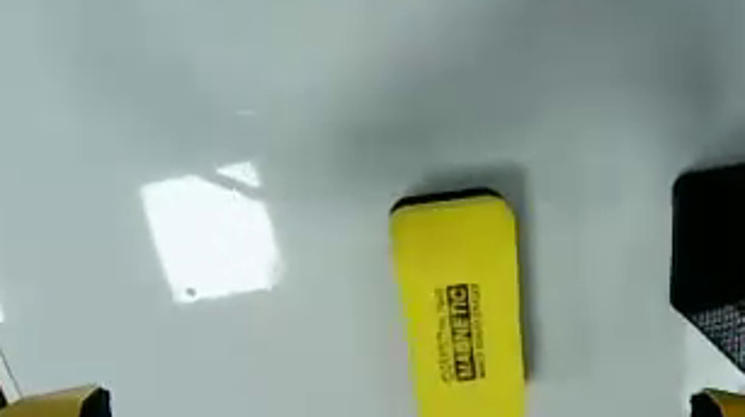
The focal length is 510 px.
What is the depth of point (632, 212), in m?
0.22
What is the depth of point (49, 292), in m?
0.23
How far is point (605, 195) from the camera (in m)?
0.22
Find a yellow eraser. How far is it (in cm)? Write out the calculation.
Pixel: (455, 241)
Endpoints: (405, 321), (521, 309)
Apparent size = sqrt((521 - 405)^2 + (321 - 309)^2) = 117 px
Real size: about 4.7 cm
Distance = focal length * real size / apparent size = 510 * 4.7 / 117 = 20.5 cm
